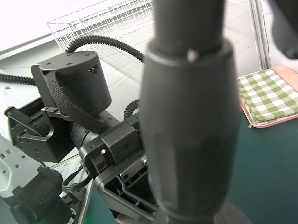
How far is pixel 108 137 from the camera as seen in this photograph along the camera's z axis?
7.23 inches

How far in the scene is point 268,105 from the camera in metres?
0.501

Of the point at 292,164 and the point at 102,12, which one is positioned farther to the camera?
the point at 102,12

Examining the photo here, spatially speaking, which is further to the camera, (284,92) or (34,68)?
(284,92)

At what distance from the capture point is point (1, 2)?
62.4cm

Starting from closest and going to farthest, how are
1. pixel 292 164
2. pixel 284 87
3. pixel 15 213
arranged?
pixel 292 164 < pixel 15 213 < pixel 284 87

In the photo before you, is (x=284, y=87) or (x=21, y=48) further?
(x=21, y=48)

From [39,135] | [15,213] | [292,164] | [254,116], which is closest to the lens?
[39,135]

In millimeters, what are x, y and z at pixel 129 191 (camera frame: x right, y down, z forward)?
(-14, 59, 164)

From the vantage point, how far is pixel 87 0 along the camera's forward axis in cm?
62.9

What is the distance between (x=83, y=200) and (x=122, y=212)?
44.5cm

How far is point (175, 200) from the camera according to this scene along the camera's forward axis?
59 mm

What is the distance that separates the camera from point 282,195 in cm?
31.9

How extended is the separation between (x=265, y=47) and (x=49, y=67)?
0.757m

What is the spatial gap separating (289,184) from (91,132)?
36.0cm

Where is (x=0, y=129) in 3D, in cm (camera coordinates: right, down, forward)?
(-19.7, 1.9, 30.5)

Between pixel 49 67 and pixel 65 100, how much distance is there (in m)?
0.038

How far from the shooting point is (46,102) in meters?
0.251

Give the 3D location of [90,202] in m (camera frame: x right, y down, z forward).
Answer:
(-0.145, 0.217, 0.555)

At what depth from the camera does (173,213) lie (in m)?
0.063

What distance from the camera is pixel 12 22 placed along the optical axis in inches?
25.34

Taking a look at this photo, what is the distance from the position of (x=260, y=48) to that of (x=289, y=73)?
0.163 metres
